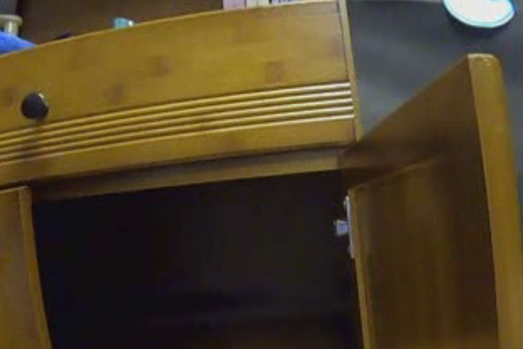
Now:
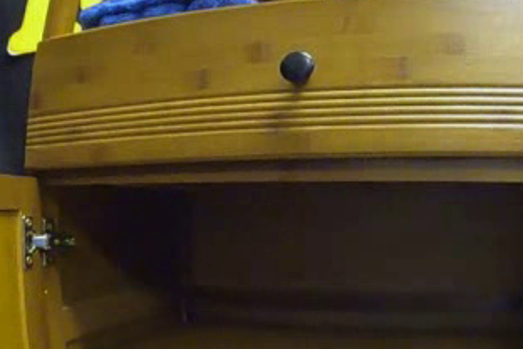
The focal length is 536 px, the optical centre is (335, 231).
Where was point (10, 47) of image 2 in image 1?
out of view
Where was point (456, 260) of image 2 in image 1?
[260, 256]
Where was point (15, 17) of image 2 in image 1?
out of view
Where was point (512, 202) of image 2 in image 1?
[306, 195]
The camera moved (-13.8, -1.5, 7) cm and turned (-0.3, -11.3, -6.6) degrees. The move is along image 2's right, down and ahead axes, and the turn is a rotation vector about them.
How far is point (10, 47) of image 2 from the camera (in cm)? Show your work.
In image 1: out of view, so can't triangulate
Estimated depth: about 88.7 cm
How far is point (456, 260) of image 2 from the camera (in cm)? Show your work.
In image 1: (260, 256)
Lens distortion: too large to triangulate
Estimated depth: about 79.0 cm
